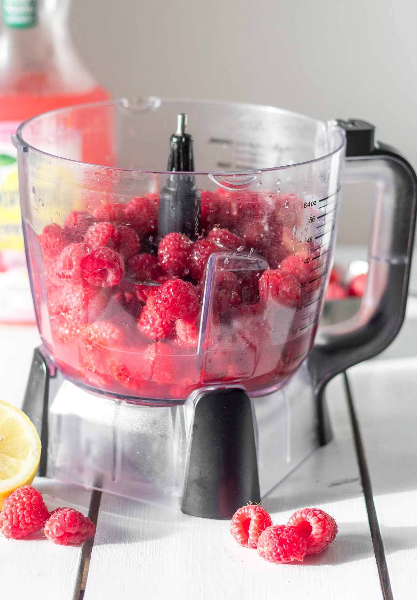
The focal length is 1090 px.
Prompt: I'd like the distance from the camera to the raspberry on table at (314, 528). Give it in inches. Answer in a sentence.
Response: Relative to the camera, the raspberry on table at (314, 528) sits at a depth of 22.8 inches.

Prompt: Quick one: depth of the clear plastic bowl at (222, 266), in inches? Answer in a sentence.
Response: The camera sees the clear plastic bowl at (222, 266) at a depth of 22.6 inches.

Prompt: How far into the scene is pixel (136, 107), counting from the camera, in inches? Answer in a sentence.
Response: Looking through the camera, pixel (136, 107) is about 28.4 inches away.

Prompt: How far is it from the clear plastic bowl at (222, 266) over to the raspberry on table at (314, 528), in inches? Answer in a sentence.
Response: The direct distance between the clear plastic bowl at (222, 266) and the raspberry on table at (314, 528) works out to 5.8 inches.

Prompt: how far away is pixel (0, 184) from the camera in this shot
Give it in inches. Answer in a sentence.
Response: Looking through the camera, pixel (0, 184) is about 32.2 inches away.

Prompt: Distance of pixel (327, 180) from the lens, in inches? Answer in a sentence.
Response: Pixel (327, 180) has a depth from the camera of 23.9 inches.

